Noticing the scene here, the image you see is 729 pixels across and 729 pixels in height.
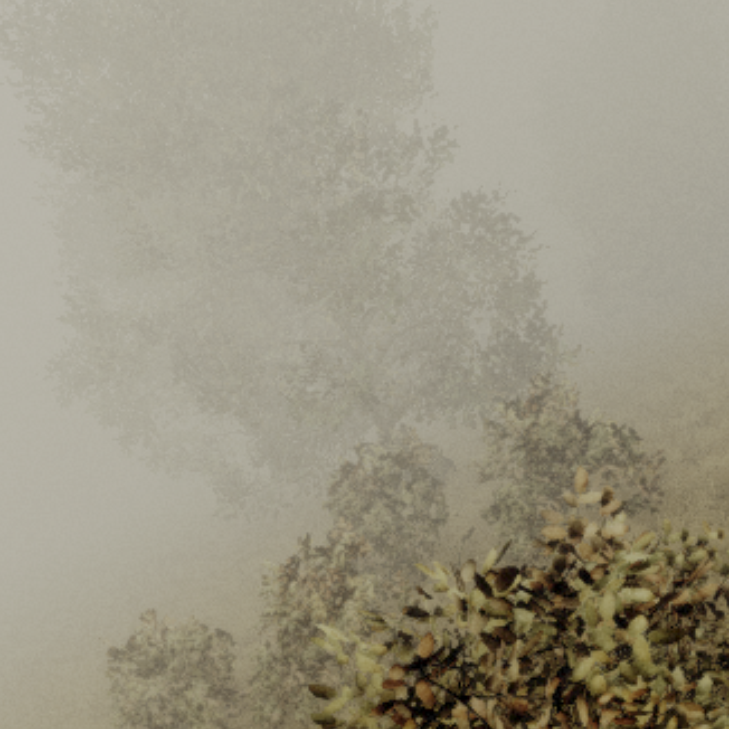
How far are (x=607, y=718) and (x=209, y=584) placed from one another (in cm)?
2026

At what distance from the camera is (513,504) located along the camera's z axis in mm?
12357

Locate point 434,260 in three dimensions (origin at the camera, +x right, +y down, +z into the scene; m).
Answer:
(2.11, -2.91, 22.32)

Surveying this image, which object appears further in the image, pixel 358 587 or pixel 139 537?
pixel 139 537

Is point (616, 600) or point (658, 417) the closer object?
point (616, 600)

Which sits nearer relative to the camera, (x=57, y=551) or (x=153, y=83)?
(x=153, y=83)

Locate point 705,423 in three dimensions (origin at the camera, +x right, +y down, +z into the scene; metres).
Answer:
(8.24, 1.53, 17.21)

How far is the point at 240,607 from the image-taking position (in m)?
16.8

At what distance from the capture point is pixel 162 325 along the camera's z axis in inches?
890

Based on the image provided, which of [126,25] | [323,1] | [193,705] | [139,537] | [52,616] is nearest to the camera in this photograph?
[193,705]

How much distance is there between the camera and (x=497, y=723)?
287 cm

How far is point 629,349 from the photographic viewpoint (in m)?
32.9

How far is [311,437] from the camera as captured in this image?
2754cm

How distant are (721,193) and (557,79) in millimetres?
13891

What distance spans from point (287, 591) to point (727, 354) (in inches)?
765

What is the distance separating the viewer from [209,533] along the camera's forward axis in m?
31.5

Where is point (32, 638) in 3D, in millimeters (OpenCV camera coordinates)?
(-12003, 9932, 24594)

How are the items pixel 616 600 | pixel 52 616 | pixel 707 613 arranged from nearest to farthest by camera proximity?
pixel 616 600, pixel 707 613, pixel 52 616
